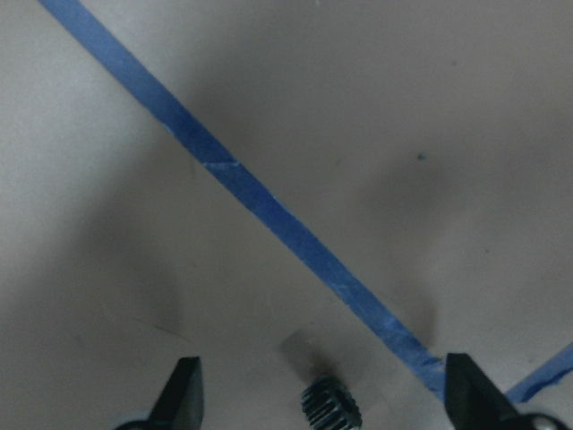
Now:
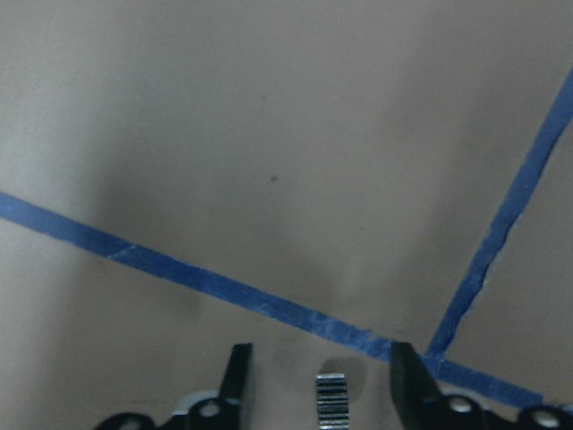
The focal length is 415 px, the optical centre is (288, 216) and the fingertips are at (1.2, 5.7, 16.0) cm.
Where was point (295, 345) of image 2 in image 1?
[354, 341]
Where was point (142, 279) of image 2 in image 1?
[228, 202]
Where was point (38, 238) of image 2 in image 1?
[138, 110]
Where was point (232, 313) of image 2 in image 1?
[306, 280]
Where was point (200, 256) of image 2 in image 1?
[300, 205]
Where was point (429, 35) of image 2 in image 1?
out of view
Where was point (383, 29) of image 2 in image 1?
out of view
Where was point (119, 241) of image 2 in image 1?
[223, 152]
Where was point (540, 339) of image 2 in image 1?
out of view
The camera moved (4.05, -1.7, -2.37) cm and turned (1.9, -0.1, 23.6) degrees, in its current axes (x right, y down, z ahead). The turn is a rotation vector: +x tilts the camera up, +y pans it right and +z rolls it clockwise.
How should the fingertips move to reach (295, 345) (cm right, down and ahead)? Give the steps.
Same point in image 1: (354, 341)
Lens distortion: small
Corrected for the turn = (354, 341) rotated by (-1.9, 0.1, -23.6) degrees = (403, 318)
Shift in x = 403 - 295 = 108 px
Pixels from centre = 403 - 288 = 115 px
Depth = (focal length * move right - pixels from centre * move ahead) / shift = (415 * 4.05 - 115 * (-2.37)) / 108 = (1680.75 - (-272.55)) / 108 = 1953.3 / 108 = 18.1 cm
Right of the camera = (x - centre x) * depth / focal length = (295 - 288) * 18.1 / 415 = 0.3 cm
Down from the camera = (y - centre y) * depth / focal length = (345 - 216) * 18.1 / 415 = 5.6 cm
Offset = (right, down, depth) - fingertips = (0.3, 5.6, 18.1) - (1.2, 5.7, 16.0) = (-0.9, -0.1, 2.1) cm
Would the fingertips close on that exact spot? no
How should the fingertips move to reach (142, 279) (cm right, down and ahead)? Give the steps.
Same point in image 1: (228, 202)
Lens distortion: small
Corrected for the turn = (228, 202) rotated by (-1.9, 0.1, -23.6) degrees = (231, 240)
Shift in x = 231 - 142 = 89 px
Pixels from centre = 231 - 288 = -57 px
Depth = (focal length * move right - pixels from centre * move ahead) / shift = (415 * 4.05 - (-57) * (-2.37)) / 89 = (1680.75 - 135.09) / 89 = 1545.66 / 89 = 17.4 cm
Right of the camera = (x - centre x) * depth / focal length = (142 - 288) * 17.4 / 415 = -6.1 cm
Down from the camera = (y - centre y) * depth / focal length = (279 - 216) * 17.4 / 415 = 2.6 cm
Offset = (right, down, depth) - fingertips = (-6.1, 2.6, 17.4) - (1.2, 5.7, 16.0) = (-7.3, -3.1, 1.4) cm
Would the fingertips close on that exact spot? no
